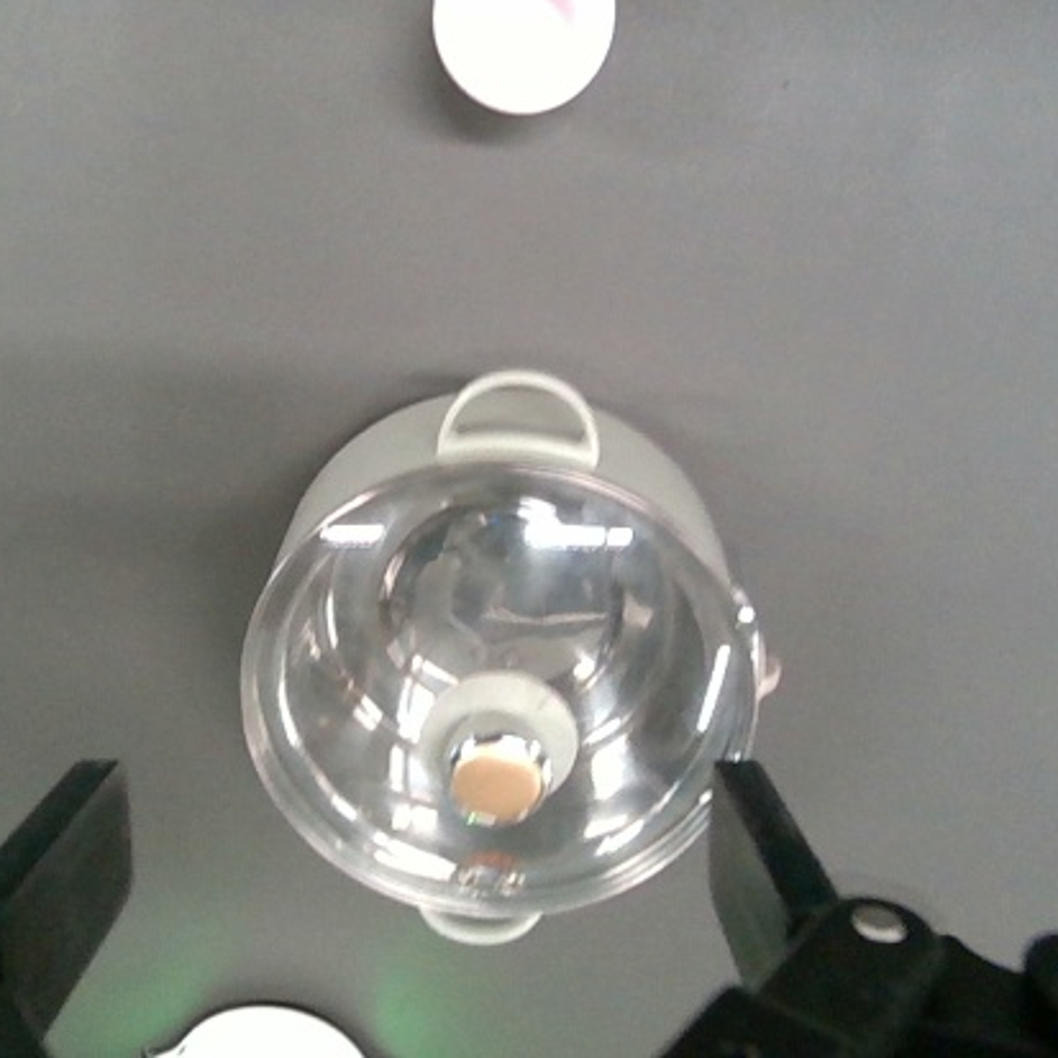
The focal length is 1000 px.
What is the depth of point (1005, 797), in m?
0.626
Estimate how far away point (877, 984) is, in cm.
9.7
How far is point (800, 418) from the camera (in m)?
0.553
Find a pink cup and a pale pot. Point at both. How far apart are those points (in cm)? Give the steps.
Pink cup: at (523, 16), depth ≈ 48.4 cm
Pale pot: at (380, 452), depth ≈ 47.6 cm
Difference in the image plane ≈ 22.5 cm
Depth difference = 48.4 − 47.6 = 0.8 cm
Straight-line distance = √(difference in the image plane² + depth difference²) = √(22.5² + 0.8²) = 22.5 cm
